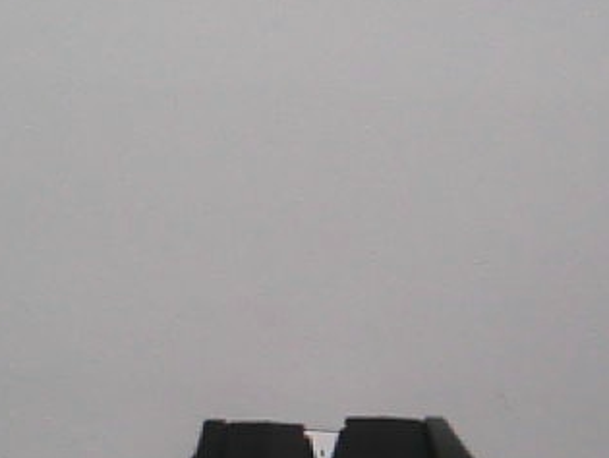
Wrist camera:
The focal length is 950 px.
Q: If I'm looking through this camera, how far away is the spot at pixel 403,389?
[a] 201 millimetres [b] 883 millimetres [c] 421 millimetres
A: b
Q: Estimate how far from the lens the spot at pixel 72,428 is.
[a] 409 millimetres [b] 893 millimetres [c] 1950 millimetres
A: b
Q: Which is the closer of the two, the spot at pixel 551,57 or the spot at pixel 277,439?
[a] the spot at pixel 277,439 [b] the spot at pixel 551,57
A: a
Q: What's the depth of the spot at pixel 261,114 in this frame?
[a] 1702 millimetres [b] 3450 millimetres [c] 840 millimetres [d] 6994 millimetres
A: c
Q: Tell me how far into the scene the spot at pixel 267,377 sits, measured from the camera.
[a] 487 millimetres [b] 883 millimetres [c] 2897 millimetres [d] 1599 millimetres
A: b
